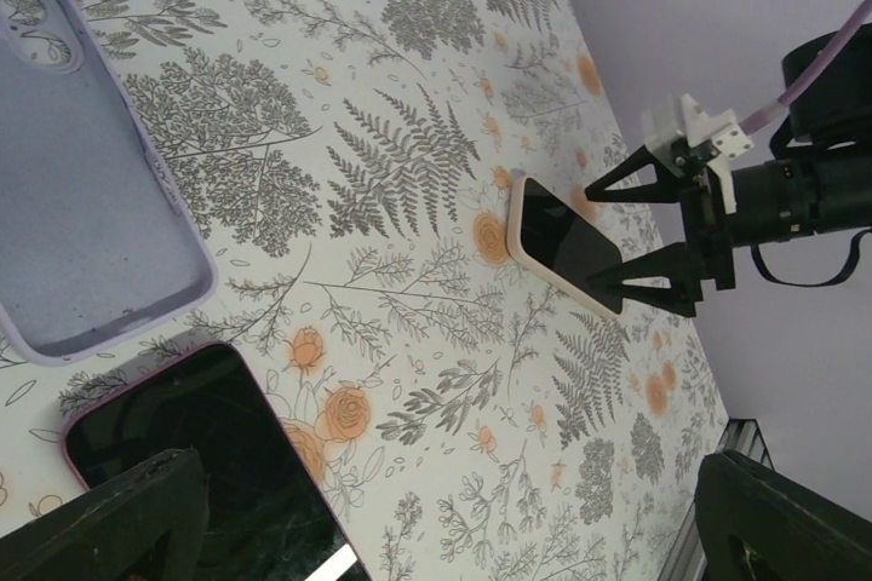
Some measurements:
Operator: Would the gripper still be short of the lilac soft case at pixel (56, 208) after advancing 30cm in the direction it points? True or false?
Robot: false
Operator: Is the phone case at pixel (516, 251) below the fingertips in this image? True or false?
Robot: false
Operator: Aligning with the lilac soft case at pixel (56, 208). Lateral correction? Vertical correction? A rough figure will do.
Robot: left by 15cm / up by 2cm
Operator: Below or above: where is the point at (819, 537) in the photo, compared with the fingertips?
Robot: below
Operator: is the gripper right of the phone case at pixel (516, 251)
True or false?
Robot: false
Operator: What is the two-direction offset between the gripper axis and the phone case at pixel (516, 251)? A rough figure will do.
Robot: right by 5cm / down by 7cm
